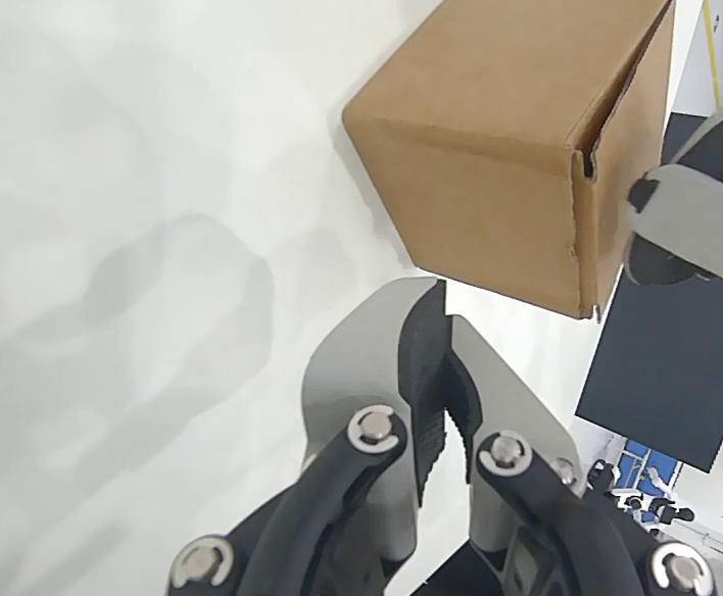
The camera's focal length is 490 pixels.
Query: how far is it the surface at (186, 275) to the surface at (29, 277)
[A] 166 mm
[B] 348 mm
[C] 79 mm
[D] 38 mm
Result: [D]
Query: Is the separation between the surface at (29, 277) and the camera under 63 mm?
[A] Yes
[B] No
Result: [B]
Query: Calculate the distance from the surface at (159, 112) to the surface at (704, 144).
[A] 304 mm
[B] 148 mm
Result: [B]
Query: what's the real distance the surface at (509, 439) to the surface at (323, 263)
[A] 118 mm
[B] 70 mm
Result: [A]
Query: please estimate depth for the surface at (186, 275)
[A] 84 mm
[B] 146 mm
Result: [B]
